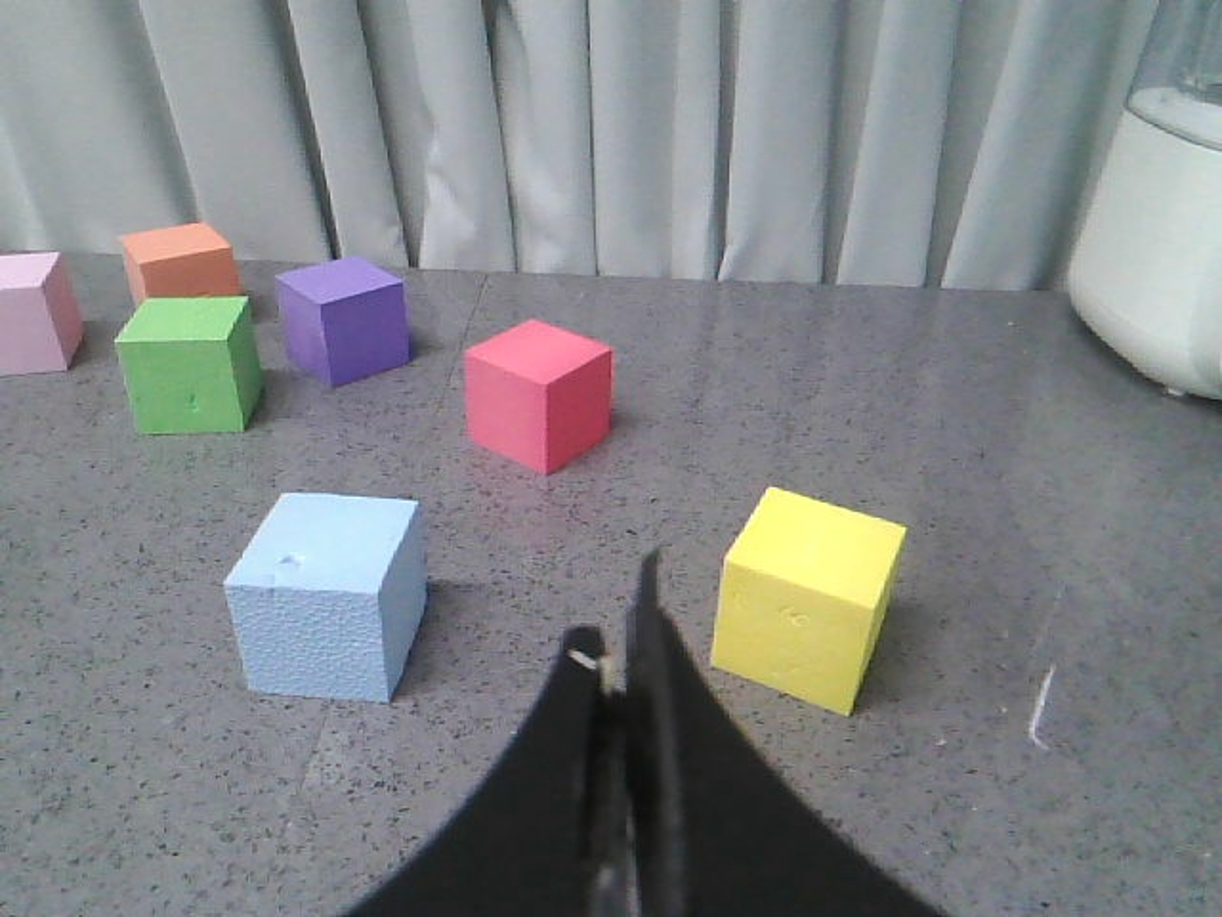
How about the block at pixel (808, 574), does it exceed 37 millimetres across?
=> yes
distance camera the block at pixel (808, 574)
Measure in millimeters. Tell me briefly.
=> The estimated depth of the block at pixel (808, 574) from the camera is 373 millimetres.
